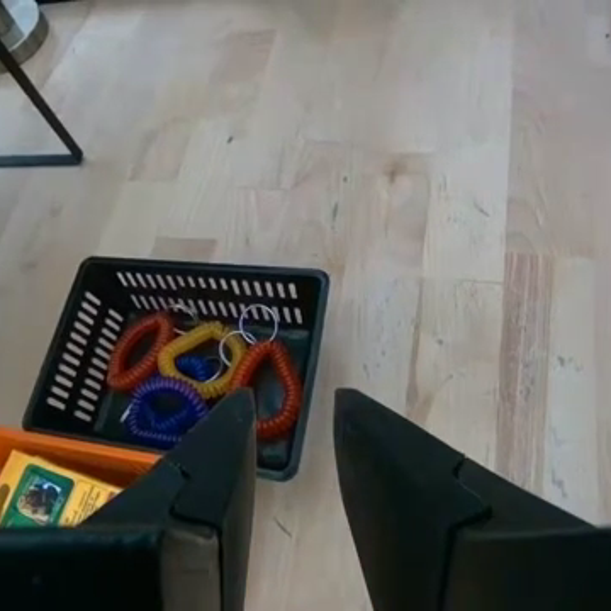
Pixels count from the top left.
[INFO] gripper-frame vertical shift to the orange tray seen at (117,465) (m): 0.115 down
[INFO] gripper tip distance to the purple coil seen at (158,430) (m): 0.224
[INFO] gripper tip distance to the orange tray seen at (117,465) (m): 0.196
